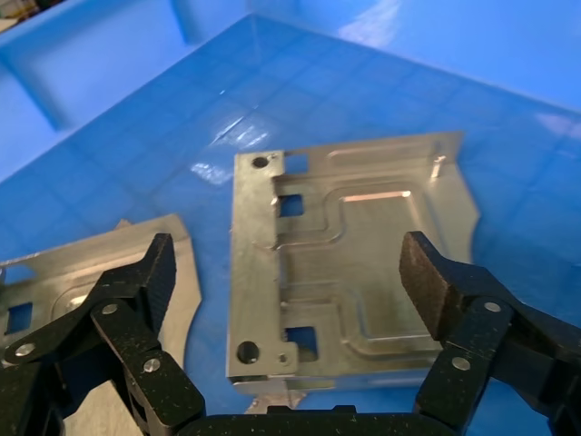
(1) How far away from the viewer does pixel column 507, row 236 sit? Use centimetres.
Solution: 25.6 cm
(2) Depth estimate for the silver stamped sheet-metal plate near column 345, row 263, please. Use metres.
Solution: 0.242 m
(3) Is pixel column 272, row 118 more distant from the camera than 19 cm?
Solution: yes
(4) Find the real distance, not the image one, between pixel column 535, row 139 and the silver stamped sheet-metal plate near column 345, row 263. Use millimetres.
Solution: 182 mm
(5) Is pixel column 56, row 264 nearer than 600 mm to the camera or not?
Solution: yes
